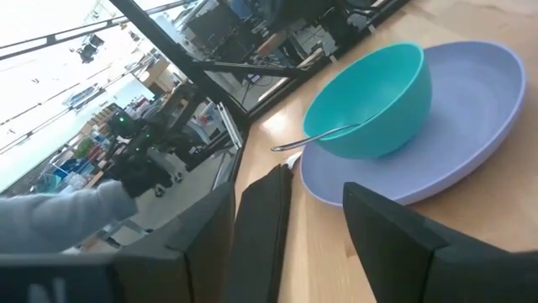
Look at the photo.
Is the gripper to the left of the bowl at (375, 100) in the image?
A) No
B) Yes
B
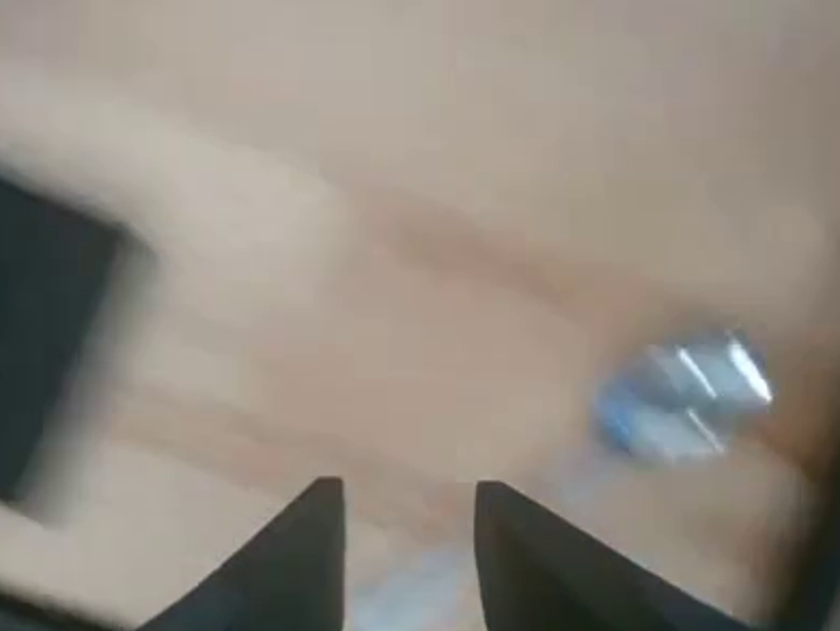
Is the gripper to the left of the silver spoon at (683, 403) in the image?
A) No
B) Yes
B
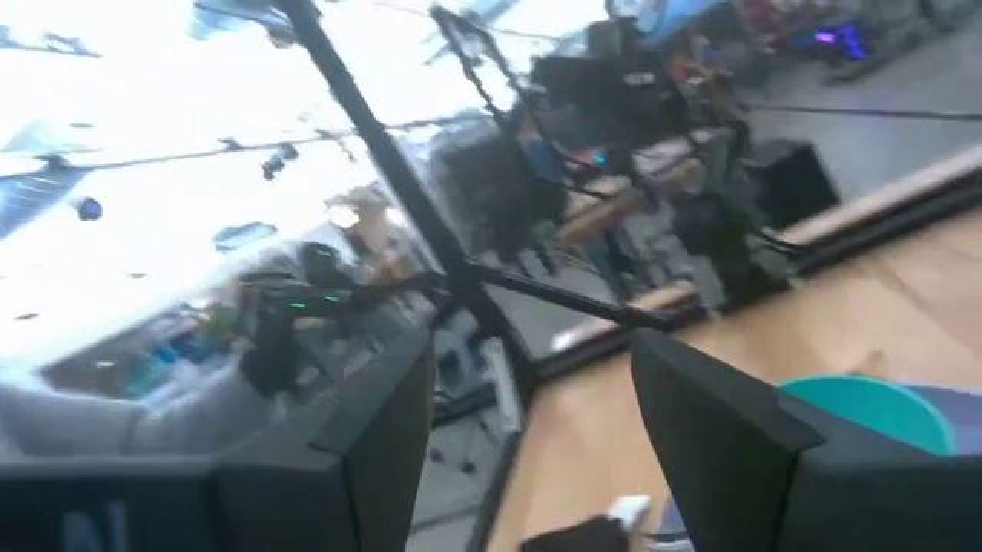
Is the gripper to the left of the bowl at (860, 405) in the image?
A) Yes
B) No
A
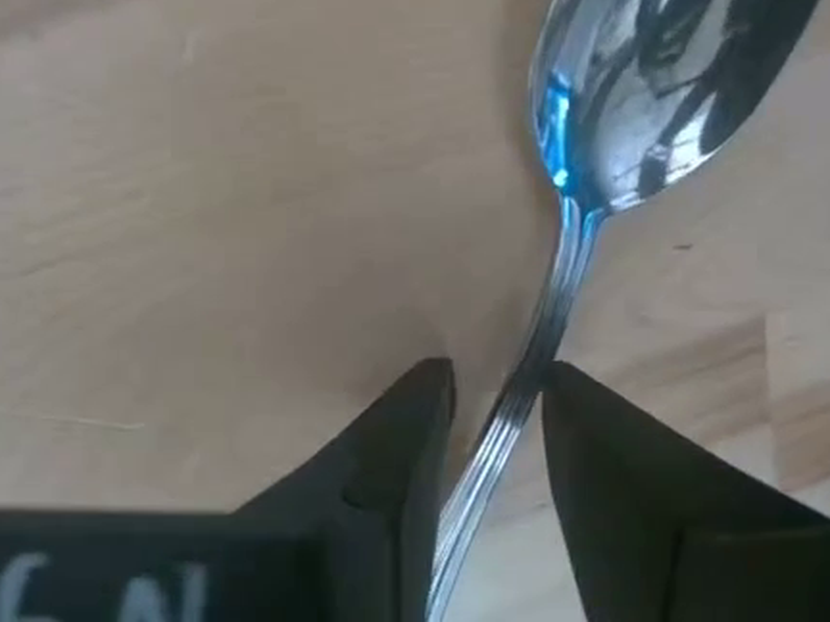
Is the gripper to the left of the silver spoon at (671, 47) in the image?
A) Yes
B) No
A
